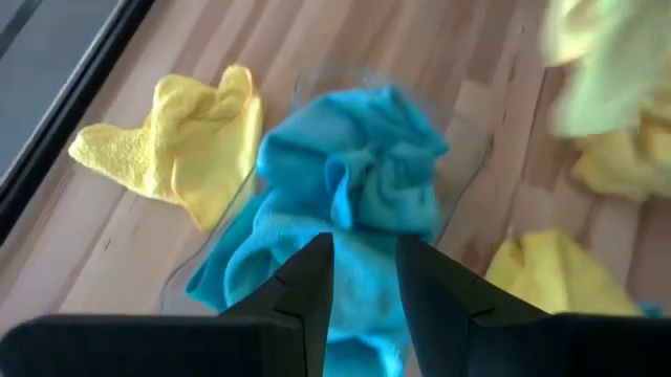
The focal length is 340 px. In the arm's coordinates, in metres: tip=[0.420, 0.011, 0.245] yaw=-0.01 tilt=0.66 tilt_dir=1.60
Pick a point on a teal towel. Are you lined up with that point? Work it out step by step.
Teal towel: pixel (348, 155)
Going straight down, the gripper lands at: (359, 276)
Offset right in the image ≈ -0.007 m
Offset up in the image ≈ 0.091 m
Image right, in the arm's axes = (cos(yaw), sin(yaw)) = (cos(-0.01), sin(-0.01)) = (1.000, -0.010)
Image up, in the arm's axes = (-sin(yaw), cos(yaw)) = (0.010, 1.000)
Move = offset right · image right + offset up · image up = -0.007 · (1.000, -0.010) + 0.091 · (0.010, 1.000) = (-0.006, 0.091) m
Target = tip + move = (0.420, 0.011) + (-0.006, 0.091) = (0.414, 0.102) m
Distance to move = √((-0.006)² + 0.091²) = 0.091 m
Lined up (within 0.02 m)? 0.091 ≥ 0.02, so no
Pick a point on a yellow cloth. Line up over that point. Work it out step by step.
Yellow cloth: pixel (180, 160)
Going straight down, the gripper lands at: (359, 276)
Offset right in the image ≈ -0.182 m
Offset up in the image ≈ 0.124 m
Image right, in the arm's axes = (cos(yaw), sin(yaw)) = (cos(-0.01), sin(-0.01)) = (1.000, -0.010)
Image up, in the arm's axes = (-sin(yaw), cos(yaw)) = (0.010, 1.000)
Move = offset right · image right + offset up · image up = -0.182 · (1.000, -0.010) + 0.124 · (0.010, 1.000) = (-0.181, 0.126) m
Target = tip + move = (0.420, 0.011) + (-0.181, 0.126) = (0.239, 0.137) m
Distance to move = √((-0.181)² + 0.126²) = 0.221 m
Lined up already (within 0.02 m)? 0.221 ≥ 0.02, so no
